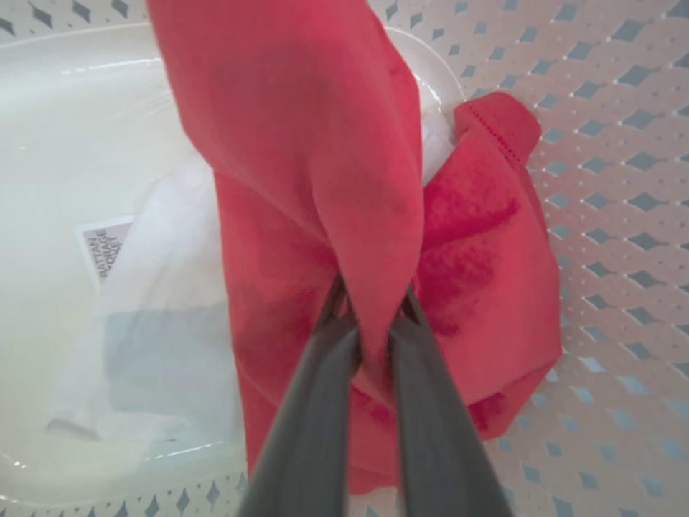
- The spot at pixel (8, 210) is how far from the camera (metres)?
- 0.157 metres.
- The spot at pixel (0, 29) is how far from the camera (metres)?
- 0.113 metres.
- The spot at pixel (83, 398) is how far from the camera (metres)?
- 0.162 metres.
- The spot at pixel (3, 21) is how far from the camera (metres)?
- 0.111 metres.
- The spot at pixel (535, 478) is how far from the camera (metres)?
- 0.126 metres.
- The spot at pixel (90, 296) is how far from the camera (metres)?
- 0.168 metres.
